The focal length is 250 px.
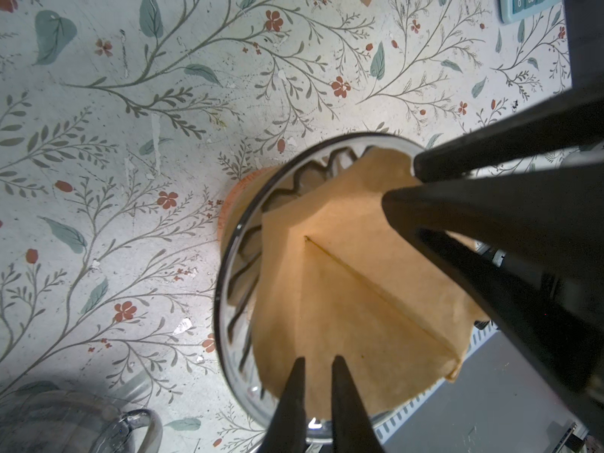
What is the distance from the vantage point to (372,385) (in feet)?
0.36

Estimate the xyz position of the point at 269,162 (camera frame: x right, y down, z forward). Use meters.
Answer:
(-0.028, -0.053, 0.230)

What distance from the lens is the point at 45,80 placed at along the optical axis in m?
0.18

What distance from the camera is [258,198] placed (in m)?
0.08

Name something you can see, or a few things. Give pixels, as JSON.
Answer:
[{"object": "glass dripper", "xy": [226, 275]}, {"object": "coffee filter", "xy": [347, 293]}]

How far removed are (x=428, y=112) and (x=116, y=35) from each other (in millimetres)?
287

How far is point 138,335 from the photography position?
0.705ft

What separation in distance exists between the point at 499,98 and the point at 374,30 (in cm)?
19.8

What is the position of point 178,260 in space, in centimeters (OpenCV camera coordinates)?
(-10.1, 2.6, 21.7)

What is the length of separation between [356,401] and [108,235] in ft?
0.68

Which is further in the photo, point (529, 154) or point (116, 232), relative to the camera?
point (116, 232)

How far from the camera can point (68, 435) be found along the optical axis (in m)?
0.17

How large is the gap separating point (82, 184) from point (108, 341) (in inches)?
4.46

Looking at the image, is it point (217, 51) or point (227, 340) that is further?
point (217, 51)

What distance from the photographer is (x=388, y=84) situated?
0.846 ft

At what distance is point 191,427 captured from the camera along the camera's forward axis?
0.24 m

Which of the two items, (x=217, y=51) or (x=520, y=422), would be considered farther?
(x=520, y=422)

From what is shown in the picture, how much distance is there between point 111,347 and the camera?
0.21 meters
